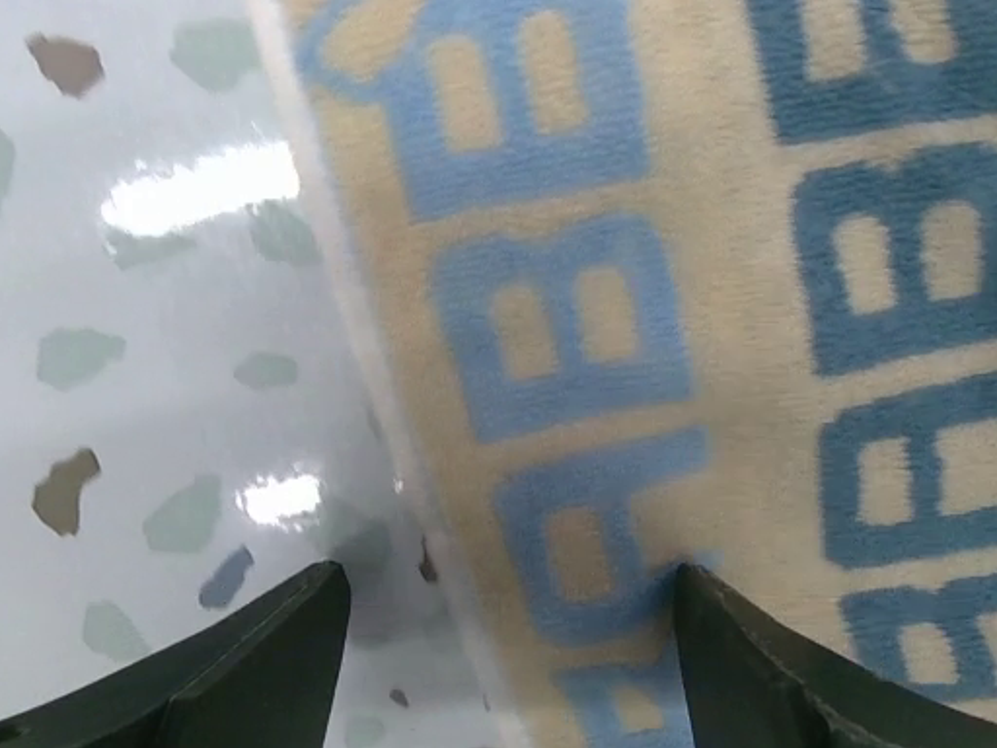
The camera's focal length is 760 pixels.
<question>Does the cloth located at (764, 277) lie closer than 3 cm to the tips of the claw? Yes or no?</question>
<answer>No.</answer>
